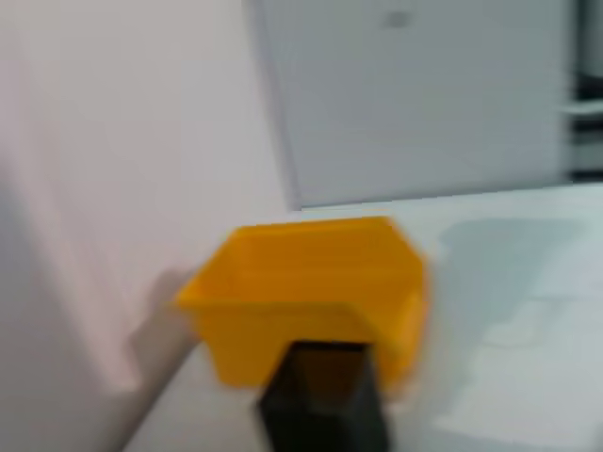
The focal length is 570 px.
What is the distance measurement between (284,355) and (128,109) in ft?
1.044

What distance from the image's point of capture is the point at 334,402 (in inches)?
18.98

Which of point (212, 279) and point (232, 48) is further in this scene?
point (232, 48)

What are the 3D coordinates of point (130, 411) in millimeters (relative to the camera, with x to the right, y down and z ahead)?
(-178, 198, 625)

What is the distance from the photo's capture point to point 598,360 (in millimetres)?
504

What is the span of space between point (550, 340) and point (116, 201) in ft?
1.468

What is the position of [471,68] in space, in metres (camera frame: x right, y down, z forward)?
(0.231, -0.211, 0.760)

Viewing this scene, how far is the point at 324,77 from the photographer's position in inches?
32.60

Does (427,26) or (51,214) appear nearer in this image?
(51,214)

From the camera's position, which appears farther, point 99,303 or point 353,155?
point 353,155

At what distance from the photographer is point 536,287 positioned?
0.611m

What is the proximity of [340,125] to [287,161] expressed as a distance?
0.355 feet

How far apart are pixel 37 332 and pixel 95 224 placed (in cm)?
11.7

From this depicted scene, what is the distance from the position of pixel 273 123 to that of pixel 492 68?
323mm

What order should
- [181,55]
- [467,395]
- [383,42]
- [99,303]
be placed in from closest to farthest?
[467,395], [99,303], [181,55], [383,42]

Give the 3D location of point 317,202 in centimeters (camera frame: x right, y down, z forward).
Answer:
(3.7, -4.1, 93.6)

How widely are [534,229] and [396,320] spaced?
27.4 cm

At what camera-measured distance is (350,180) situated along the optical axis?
89.6 cm

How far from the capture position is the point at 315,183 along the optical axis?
3.012ft

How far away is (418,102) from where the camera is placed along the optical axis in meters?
0.804

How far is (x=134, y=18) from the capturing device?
612 millimetres

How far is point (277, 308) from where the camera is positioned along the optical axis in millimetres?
508

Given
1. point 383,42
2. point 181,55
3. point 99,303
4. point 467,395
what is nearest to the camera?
point 467,395
